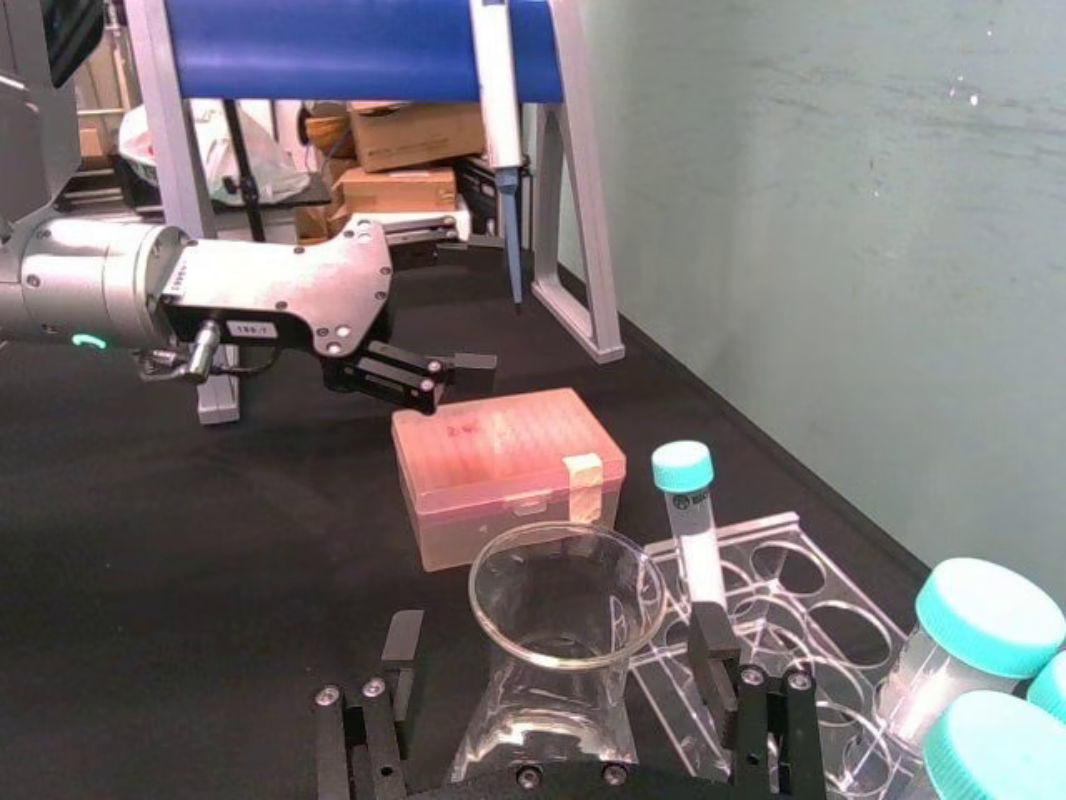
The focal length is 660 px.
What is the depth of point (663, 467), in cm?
23.8
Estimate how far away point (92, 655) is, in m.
0.297
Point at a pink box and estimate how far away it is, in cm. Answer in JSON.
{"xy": [493, 465], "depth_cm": 34.6}
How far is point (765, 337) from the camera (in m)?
0.997
